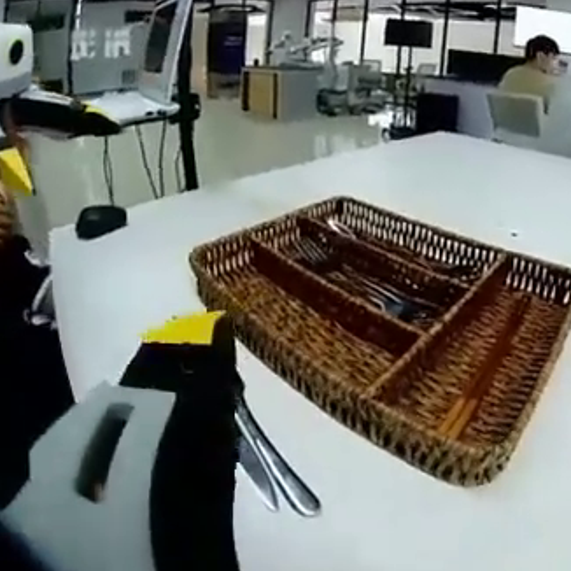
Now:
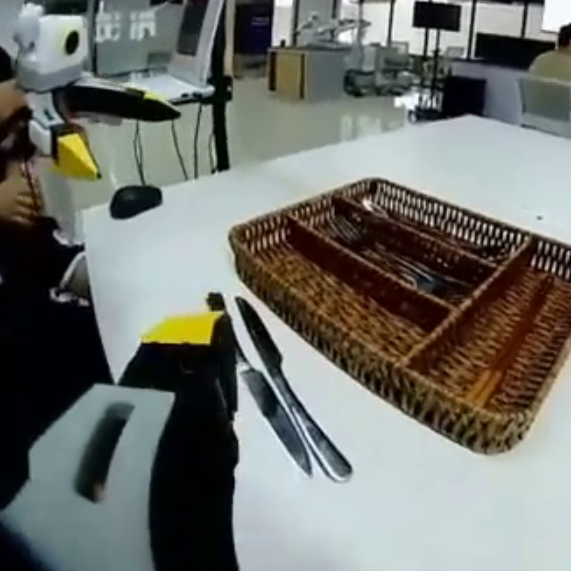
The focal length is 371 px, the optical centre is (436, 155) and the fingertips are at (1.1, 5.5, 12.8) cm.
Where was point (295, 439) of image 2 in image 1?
[260, 471]
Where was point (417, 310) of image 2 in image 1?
[385, 335]
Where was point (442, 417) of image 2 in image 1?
[413, 450]
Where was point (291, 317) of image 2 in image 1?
[253, 344]
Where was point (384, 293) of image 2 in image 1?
[350, 318]
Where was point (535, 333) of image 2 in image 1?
[512, 356]
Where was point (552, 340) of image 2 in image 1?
[531, 363]
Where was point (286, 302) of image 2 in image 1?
[246, 327]
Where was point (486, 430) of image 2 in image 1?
[461, 462]
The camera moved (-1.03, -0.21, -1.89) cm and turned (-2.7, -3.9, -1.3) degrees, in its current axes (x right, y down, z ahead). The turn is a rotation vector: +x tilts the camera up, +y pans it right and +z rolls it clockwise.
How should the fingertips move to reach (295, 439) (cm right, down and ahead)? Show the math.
Same point in image 1: (260, 471)
Lens distortion: too large to triangulate
Depth by eye ≈ 19.2 cm
Right of the camera ≈ -10.1 cm
Down from the camera ≈ 20.3 cm
Offset = (right, down, depth) − fingertips = (-10.1, 20.3, 19.2) − (1.1, 5.5, 12.8) = (-11.2, 14.8, 6.4) cm
Between the fingers? no
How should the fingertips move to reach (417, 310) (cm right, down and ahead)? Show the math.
Same point in image 1: (385, 335)
Lens distortion: too large to triangulate
Depth by eye ≈ 31.8 cm
Right of the camera ≈ -1.7 cm
Down from the camera ≈ 14.2 cm
Offset = (right, down, depth) − fingertips = (-1.7, 14.2, 31.8) − (1.1, 5.5, 12.8) = (-2.8, 8.7, 19.0) cm
Between the fingers? no
